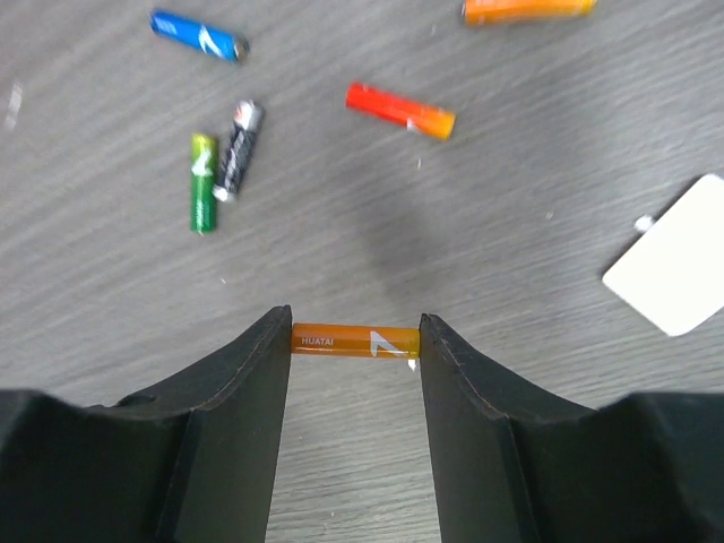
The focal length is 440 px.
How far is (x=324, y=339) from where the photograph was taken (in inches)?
5.79

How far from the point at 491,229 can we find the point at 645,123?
0.062 m

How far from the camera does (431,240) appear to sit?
0.179 metres

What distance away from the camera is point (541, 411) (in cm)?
7.0

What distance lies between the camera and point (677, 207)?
0.493 ft

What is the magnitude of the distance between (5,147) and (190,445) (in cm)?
25.3

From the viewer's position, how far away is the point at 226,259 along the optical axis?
0.207 meters

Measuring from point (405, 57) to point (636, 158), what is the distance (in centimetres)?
9.2

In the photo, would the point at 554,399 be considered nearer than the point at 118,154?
Yes

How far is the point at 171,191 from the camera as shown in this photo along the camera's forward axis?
20.9 centimetres

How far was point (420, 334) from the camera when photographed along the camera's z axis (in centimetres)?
14.7

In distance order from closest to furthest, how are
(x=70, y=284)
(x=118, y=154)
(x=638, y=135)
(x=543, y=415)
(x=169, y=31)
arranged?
1. (x=543, y=415)
2. (x=638, y=135)
3. (x=169, y=31)
4. (x=118, y=154)
5. (x=70, y=284)

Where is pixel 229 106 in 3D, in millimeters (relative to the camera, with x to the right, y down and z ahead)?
(-59, -72, 193)

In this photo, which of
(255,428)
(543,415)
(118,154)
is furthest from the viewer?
(118,154)

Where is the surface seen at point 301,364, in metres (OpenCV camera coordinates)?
(-0.029, 0.044, 0.206)

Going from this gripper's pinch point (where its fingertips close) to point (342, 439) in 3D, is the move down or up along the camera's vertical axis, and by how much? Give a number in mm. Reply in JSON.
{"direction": "down", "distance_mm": 61}

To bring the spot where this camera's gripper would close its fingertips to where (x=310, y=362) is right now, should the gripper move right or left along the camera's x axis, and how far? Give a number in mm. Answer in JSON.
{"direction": "left", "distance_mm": 22}

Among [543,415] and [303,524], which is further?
[303,524]

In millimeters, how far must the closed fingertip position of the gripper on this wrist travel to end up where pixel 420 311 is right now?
45

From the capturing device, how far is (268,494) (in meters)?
0.113

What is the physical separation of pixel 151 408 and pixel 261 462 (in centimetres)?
4.5

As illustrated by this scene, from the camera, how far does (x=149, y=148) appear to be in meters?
0.208

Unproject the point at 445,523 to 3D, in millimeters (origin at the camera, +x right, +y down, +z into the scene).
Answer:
(19, 59, 103)

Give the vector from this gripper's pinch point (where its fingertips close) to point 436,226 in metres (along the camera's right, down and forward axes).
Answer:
(0.032, -0.036, 0.028)

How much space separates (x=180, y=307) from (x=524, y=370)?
16.3cm

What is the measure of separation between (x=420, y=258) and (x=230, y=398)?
116 mm

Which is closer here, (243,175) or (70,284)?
(243,175)
